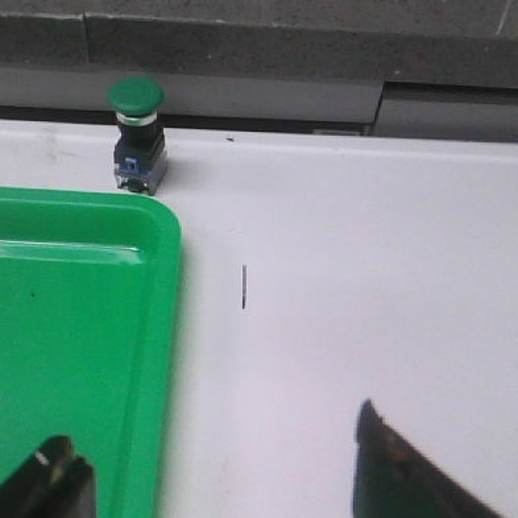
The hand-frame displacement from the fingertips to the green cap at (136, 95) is 53 mm to the left, 47 mm up and 360 mm forward.
